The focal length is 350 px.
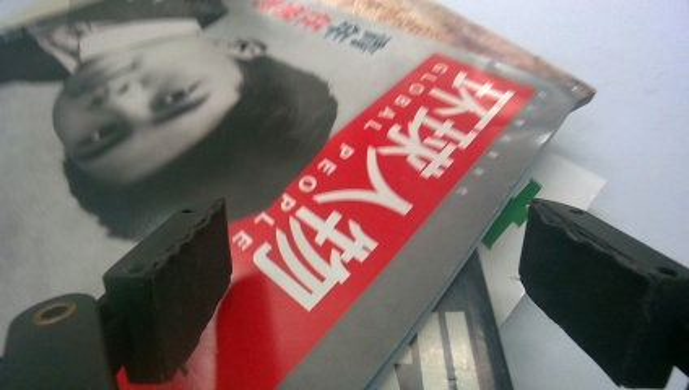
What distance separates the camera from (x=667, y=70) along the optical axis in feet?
0.689

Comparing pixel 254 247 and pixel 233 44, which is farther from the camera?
pixel 233 44

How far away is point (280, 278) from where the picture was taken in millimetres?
105

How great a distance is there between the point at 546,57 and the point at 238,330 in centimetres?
24.2

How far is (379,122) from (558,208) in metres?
0.080

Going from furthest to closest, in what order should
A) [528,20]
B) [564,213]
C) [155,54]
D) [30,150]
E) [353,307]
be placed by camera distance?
1. [528,20]
2. [155,54]
3. [30,150]
4. [353,307]
5. [564,213]

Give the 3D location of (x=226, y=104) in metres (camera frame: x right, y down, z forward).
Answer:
(-0.053, -0.040, 0.158)

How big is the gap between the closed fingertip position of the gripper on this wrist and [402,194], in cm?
1.6

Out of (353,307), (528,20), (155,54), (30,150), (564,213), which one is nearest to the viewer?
(564,213)

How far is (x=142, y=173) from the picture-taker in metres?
0.134

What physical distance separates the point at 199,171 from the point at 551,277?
118mm

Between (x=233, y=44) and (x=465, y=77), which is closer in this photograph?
(x=465, y=77)

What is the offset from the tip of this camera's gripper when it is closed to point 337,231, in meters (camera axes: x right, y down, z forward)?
(-0.011, 0.005, 0.001)

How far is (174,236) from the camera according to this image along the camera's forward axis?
2.76 inches

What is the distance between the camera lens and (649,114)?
18.9 cm

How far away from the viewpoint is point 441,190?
0.121m

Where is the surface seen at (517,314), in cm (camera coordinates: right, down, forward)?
(6.3, 4.3, 12.6)

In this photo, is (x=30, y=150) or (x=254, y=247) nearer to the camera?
(x=254, y=247)

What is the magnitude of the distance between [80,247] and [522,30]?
0.925 ft

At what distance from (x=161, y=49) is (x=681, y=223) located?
0.260 metres

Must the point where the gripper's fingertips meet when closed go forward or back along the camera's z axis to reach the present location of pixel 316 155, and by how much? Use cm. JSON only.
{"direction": "forward", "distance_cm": 2.3}

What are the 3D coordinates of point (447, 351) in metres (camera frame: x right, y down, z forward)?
(0.029, 0.044, 0.097)

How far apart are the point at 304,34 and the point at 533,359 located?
18.3cm

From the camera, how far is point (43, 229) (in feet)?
0.373

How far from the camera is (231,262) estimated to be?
96 mm

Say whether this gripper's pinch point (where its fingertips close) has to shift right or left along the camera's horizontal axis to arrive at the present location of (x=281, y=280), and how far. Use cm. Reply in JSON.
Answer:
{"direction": "left", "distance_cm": 2.7}

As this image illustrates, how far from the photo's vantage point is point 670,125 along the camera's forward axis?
0.182m
